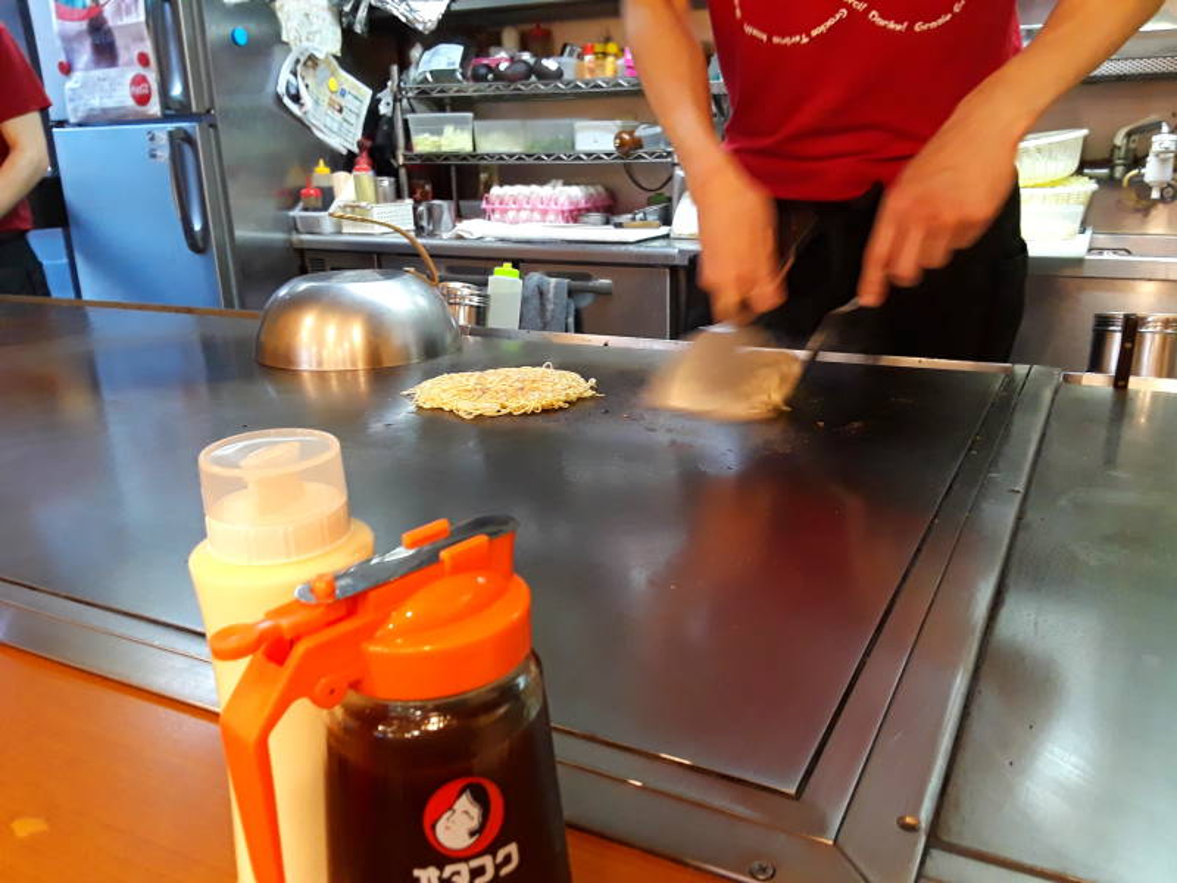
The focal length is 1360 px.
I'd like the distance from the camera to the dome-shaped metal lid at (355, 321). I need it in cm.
Maybe 179.8 cm.

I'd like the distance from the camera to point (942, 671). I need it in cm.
Maybe 104.4 cm.

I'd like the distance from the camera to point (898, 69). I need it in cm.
Maybe 177.6 cm.

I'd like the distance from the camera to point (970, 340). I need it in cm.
Maybe 191.0 cm.

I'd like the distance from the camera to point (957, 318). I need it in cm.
Maybe 188.7 cm.

